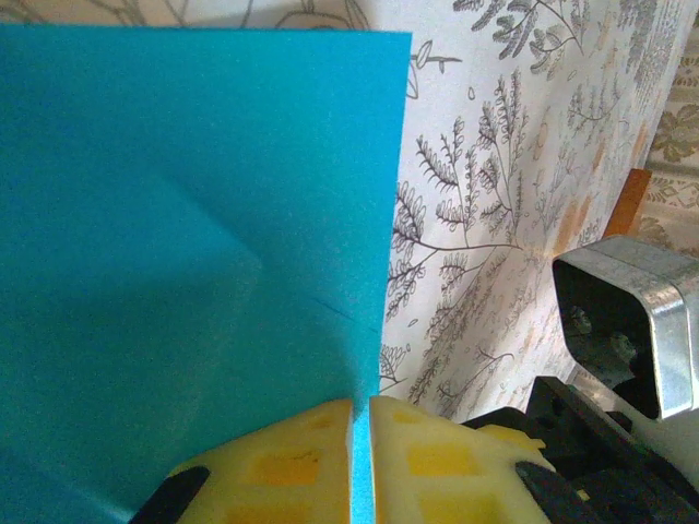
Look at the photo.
Is the spot at (648, 468) nearer than 6 cm to the camera or not? Return a boolean.
False

how far behind the spot at (359, 152), depth-wise, is the spot at (507, 229), in cm?
8.9

Quick one: the paper at pixel (186, 240) or the spot at (377, 180), which is farther out from the camera?
spot at (377, 180)

Seen from the camera, which is farther off, the spot at (258, 212) or the spot at (596, 450)?
spot at (596, 450)

Depth estimate for the spot at (655, 347), please. (Unit: cm)
10.6

Find the real distance, not the image one, between the spot at (258, 212) and the paper at pixel (186, 240). (Unit: cm)
1.1

